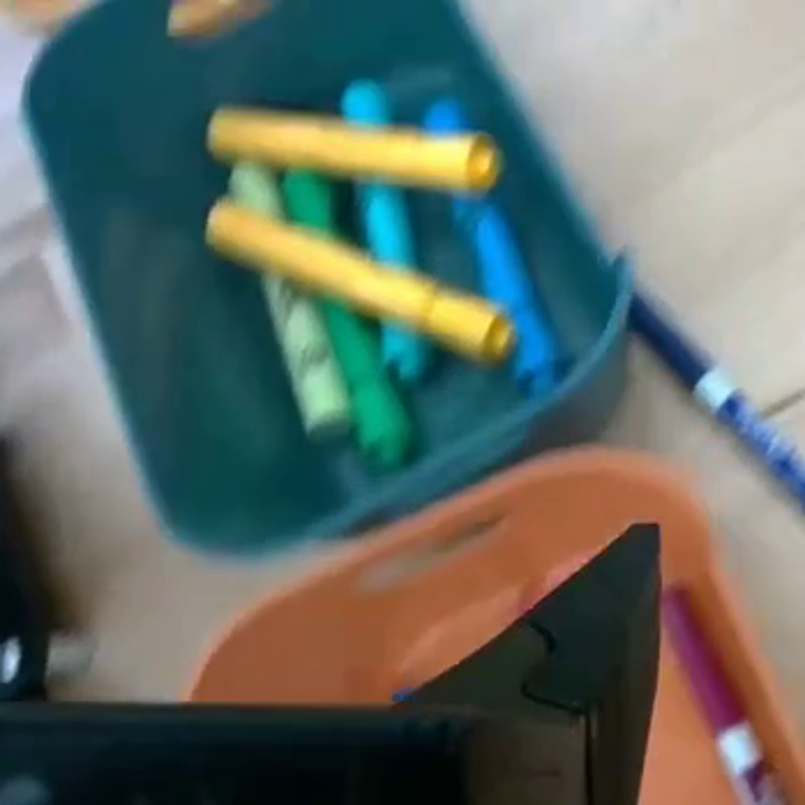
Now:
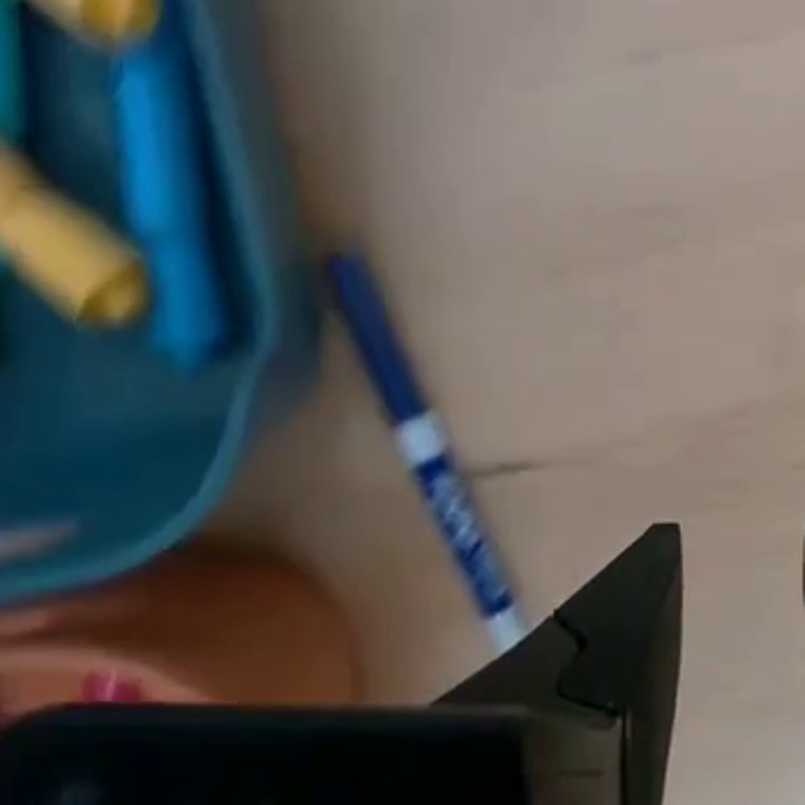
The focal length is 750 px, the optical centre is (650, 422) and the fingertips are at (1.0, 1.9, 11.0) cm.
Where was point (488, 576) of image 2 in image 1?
out of view
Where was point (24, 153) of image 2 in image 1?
[428, 273]
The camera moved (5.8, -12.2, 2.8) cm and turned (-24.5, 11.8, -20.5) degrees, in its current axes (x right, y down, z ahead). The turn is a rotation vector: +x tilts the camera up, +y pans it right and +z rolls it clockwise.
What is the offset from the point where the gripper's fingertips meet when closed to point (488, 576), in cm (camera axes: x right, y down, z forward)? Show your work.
Match in image 1: out of view, so can't triangulate
Estimated depth ≈ 21.6 cm
Right of the camera = (x − centre x) × depth ÷ focal length = (488 − 650) × 21.6 ÷ 750 = -4.7 cm
Down from the camera = (y − centre y) × depth ÷ focal length = (576 − 422) × 21.6 ÷ 750 = 4.4 cm
From the fingertips = (right, down, depth) − fingertips = (-4.7, 4.4, 21.6) − (1.0, 1.9, 11.0) = (-5.7, 2.5, 10.6) cm
Between the fingers? no
